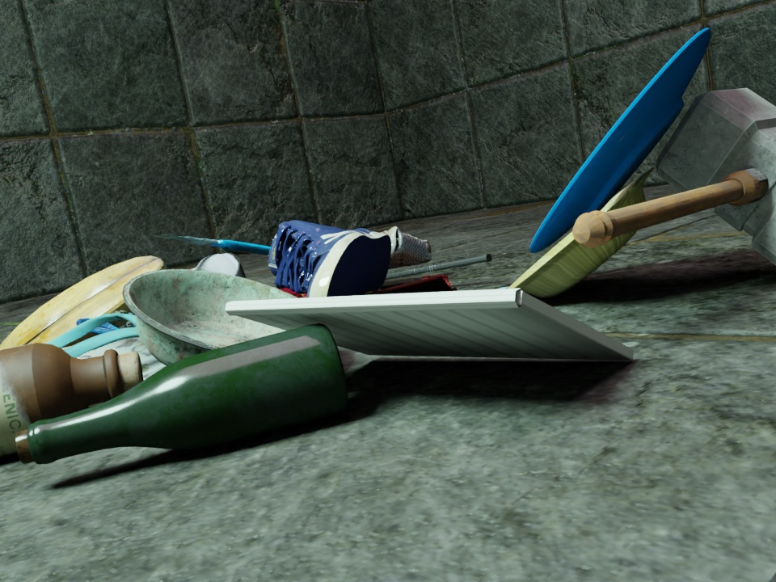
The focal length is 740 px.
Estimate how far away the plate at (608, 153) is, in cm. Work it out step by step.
Edge pixels: (710, 30), (533, 252)
True size ≈ 23.9 cm
Apparent size = sqrt((710 - 533)^2 + (252 - 30)^2) = 284 px
Depth = focal length * true size / apparent size = 740 * 23.9 / 284 = 62.3 cm
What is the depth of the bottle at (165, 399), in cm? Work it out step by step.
Edge pixels: (17, 450), (342, 364)
True size ≈ 18.9 cm
Apparent size = sqrt((342 - 17)^2 + (450 - 364)^2) = 336 px
Depth = focal length * true size / apparent size = 740 * 18.9 / 336 = 41.6 cm
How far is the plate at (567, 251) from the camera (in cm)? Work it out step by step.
Edge pixels: (511, 285), (650, 172)
True size ≈ 17.0 cm
Apparent size = sqrt((650 - 511)^2 + (285 - 172)^2) = 179 px
Depth = focal length * true size / apparent size = 740 * 17.0 / 179 = 70.3 cm
